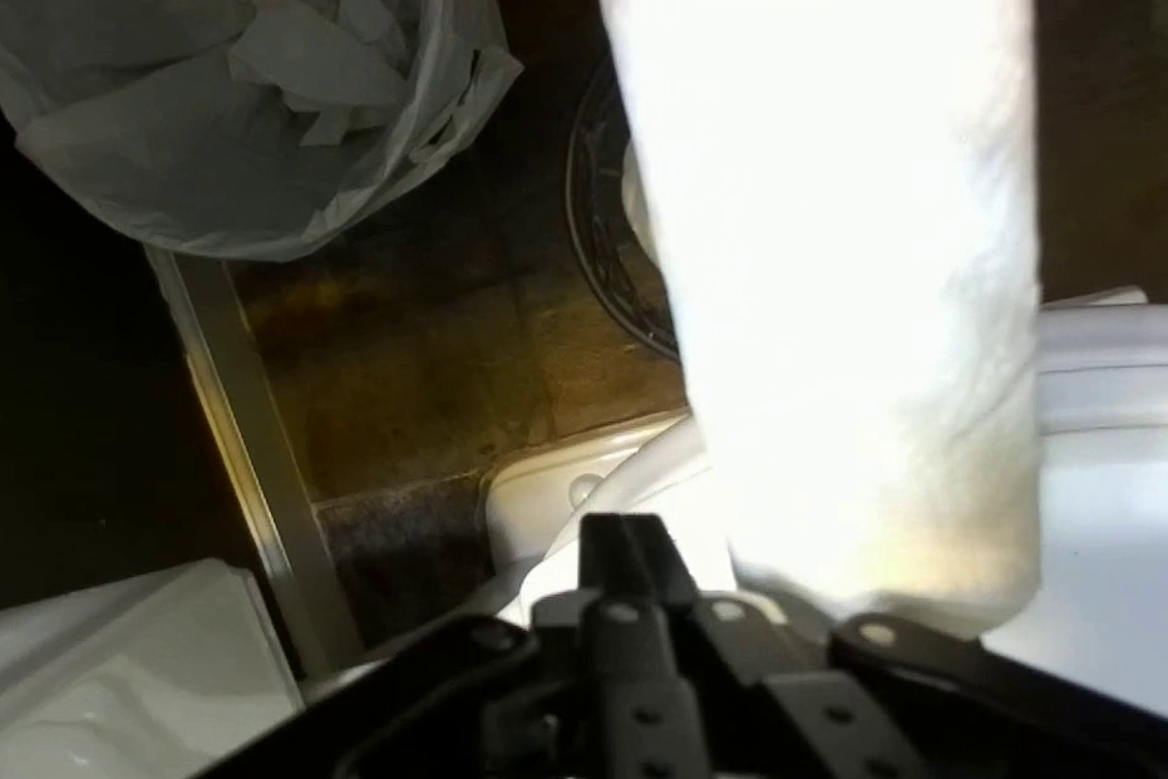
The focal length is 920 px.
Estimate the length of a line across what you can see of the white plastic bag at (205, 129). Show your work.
Physical size ≈ 26.4 cm
Edge pixels: (16, 129), (478, 129)
Apparent size = 478 − 16 = 462 px
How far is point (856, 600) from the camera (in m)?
0.156
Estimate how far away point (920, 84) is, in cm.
13.0
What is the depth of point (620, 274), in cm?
72.9
